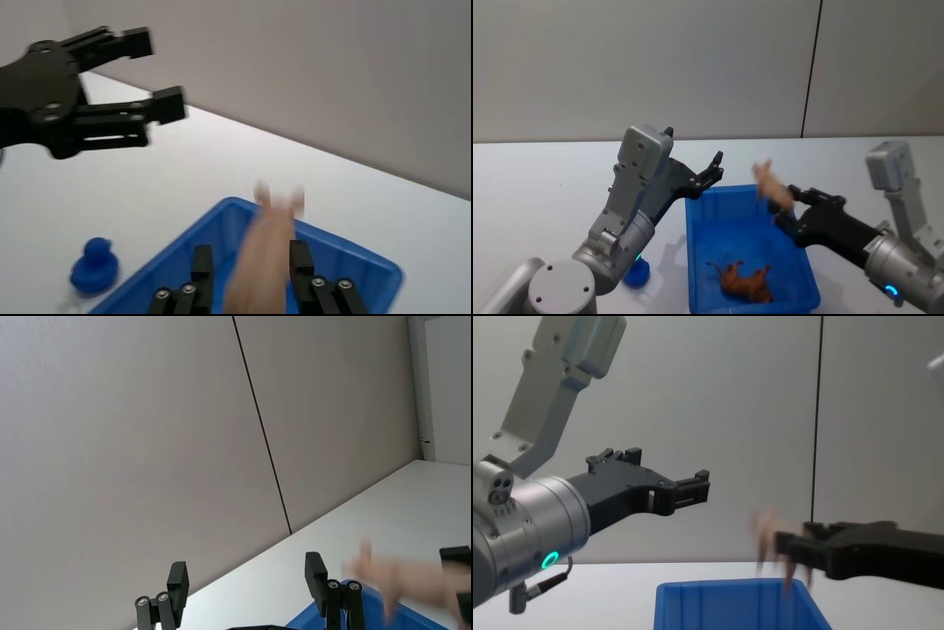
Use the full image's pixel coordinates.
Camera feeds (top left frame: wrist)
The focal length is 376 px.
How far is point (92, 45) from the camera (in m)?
0.24
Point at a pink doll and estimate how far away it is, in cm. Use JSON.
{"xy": [262, 266], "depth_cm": 16.4}
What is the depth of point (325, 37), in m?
0.51
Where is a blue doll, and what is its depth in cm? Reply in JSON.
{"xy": [94, 264], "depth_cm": 37.1}
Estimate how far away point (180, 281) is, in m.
0.34
